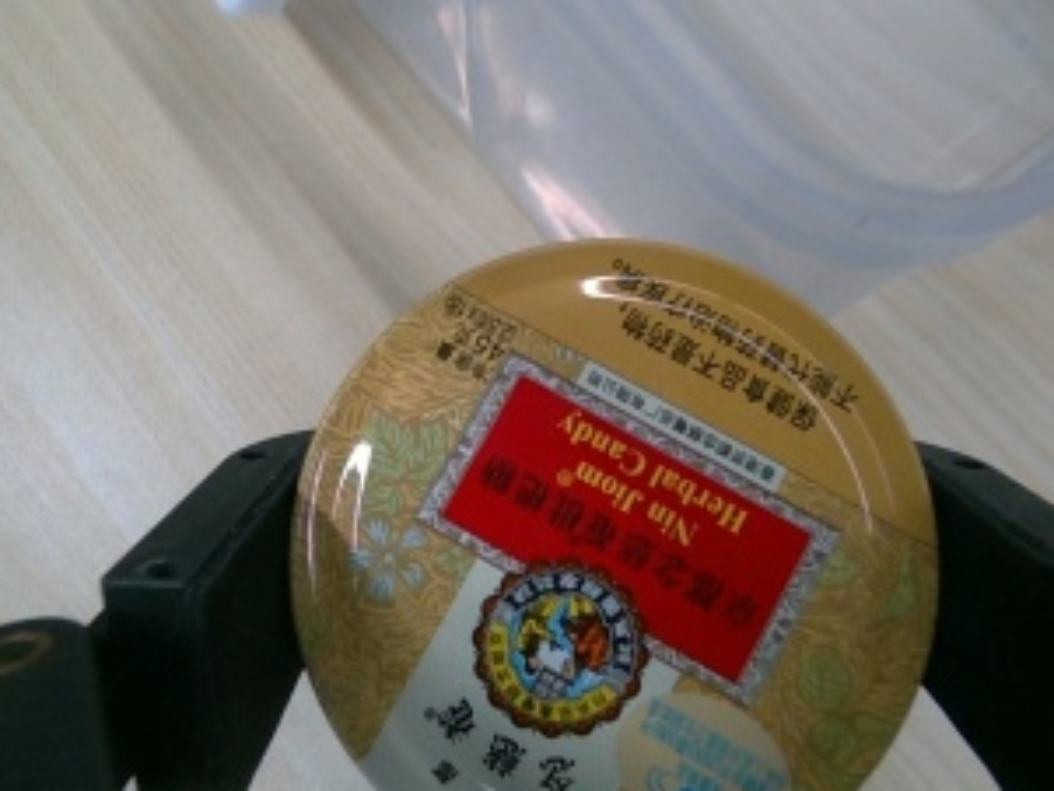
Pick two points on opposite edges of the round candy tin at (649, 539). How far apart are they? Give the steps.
Real size ≈ 6.7 cm
Edges: (295, 543), (932, 536)
Size in the image = √((932 - 295)² + (543 - 536)²) = 637 px
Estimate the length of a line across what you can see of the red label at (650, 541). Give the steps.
Real size ≈ 3.4 cm
Edges: (481, 448), (773, 608)
Size in the image = √((773 - 481)² + (608 - 448)²) = 333 px
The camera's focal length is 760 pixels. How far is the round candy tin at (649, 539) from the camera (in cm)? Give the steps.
Distance = focal length · real size / size in the image = 760 · 6.7 / 637 = 8.0 cm
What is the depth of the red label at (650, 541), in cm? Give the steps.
Distance = focal length · real size / size in the image = 760 · 3.4 / 333 = 7.8 cm
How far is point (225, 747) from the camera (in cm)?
6.8
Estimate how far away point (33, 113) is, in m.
0.206
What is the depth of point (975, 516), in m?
0.078
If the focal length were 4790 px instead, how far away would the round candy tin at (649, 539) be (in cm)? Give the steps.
Distance = focal length · real size / size in the image = 4790 · 6.7 / 637 = 50.4 cm
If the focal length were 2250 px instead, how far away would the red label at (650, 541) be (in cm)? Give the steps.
Distance = focal length · real size / size in the image = 2250 · 3.4 / 333 = 23.0 cm
